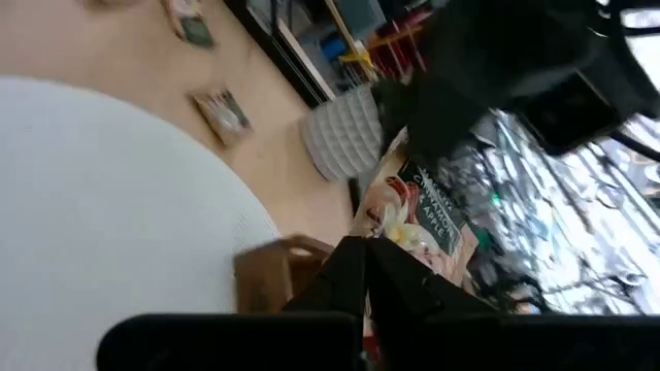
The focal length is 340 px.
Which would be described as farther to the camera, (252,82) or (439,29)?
(252,82)

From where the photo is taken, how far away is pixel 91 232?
0.182 m

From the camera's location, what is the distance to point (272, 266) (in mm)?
266

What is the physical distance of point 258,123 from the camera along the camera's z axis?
40.9cm

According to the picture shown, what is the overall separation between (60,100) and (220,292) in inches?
6.39

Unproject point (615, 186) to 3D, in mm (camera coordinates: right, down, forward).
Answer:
(2647, -7, 3070)

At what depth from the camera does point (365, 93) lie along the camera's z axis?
1.638 ft

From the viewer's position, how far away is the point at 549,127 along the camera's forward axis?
19.5 cm

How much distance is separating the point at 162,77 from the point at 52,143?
12.4 cm

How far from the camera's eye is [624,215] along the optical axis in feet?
9.786

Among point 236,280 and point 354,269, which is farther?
point 236,280

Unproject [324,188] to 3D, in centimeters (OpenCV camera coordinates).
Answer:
(-1.2, 0.2, 52.8)

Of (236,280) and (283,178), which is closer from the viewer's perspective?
(236,280)

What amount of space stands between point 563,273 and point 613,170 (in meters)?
1.089

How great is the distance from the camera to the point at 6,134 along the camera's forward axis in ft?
0.536

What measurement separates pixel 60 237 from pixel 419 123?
0.186m

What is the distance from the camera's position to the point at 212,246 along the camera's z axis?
263 mm

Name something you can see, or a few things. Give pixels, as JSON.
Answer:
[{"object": "tea bag", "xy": [419, 210]}]
